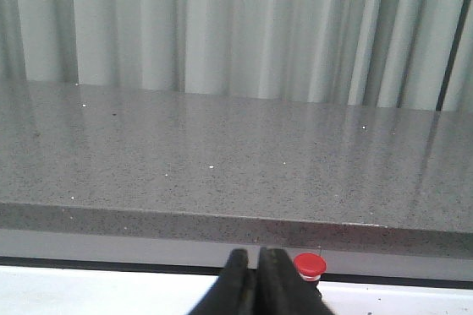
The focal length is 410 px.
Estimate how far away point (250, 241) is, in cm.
54.4
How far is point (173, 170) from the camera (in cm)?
64.8
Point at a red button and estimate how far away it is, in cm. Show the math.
Pixel: (310, 264)
Edge pixels: (299, 254), (320, 275)
Span in pixels = sqrt((320 - 299)**2 + (275 - 254)**2) = 30 px
Actual span ~ 3.6 cm
Distance from the camera = focal length * actual span / span in pixels = 410 * 3.6 / 30 = 49.2 cm
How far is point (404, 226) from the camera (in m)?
0.535
